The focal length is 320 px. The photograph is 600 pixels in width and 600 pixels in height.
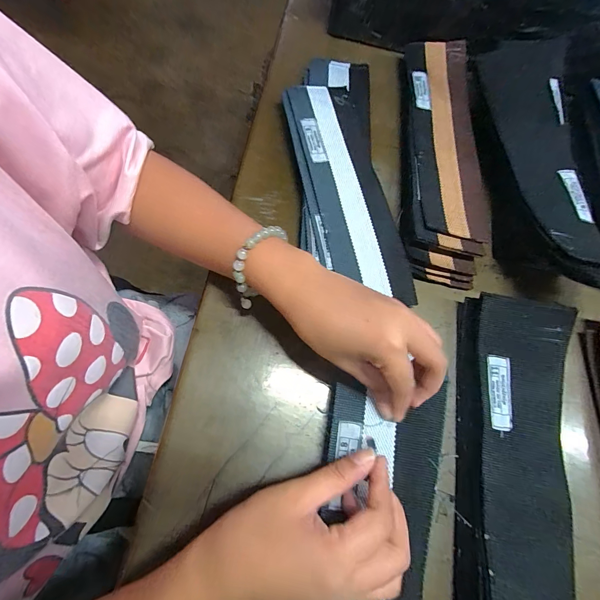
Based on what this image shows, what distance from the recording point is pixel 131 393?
1.065 feet

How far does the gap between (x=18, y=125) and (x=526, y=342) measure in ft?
1.30

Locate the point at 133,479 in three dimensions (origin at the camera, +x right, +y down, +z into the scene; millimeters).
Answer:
(-173, 186, 336)

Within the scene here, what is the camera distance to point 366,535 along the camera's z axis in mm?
181

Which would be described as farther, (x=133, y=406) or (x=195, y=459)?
(x=133, y=406)

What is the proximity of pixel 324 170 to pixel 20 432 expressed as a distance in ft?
1.08

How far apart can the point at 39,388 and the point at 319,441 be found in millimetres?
199

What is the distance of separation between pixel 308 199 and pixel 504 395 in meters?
0.25

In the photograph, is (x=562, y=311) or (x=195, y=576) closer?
(x=195, y=576)

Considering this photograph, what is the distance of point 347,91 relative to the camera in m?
0.39

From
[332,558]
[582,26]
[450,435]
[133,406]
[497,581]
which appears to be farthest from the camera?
[582,26]

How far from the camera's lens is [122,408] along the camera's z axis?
307 millimetres

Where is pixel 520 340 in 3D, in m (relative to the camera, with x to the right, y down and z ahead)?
(0.196, 0.036, 0.287)

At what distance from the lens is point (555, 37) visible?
0.38 metres

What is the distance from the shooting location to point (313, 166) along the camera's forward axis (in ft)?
1.11

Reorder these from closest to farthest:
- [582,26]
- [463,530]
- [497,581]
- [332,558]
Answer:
[332,558], [497,581], [463,530], [582,26]

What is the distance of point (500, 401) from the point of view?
27.0cm

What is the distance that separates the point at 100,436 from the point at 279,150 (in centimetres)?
34.2

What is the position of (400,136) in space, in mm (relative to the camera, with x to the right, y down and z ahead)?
(117, -190, 375)

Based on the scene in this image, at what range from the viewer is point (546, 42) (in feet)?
1.25

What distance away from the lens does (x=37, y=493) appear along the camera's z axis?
0.22m

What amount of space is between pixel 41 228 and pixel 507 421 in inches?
14.66

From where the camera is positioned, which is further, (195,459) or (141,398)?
(141,398)
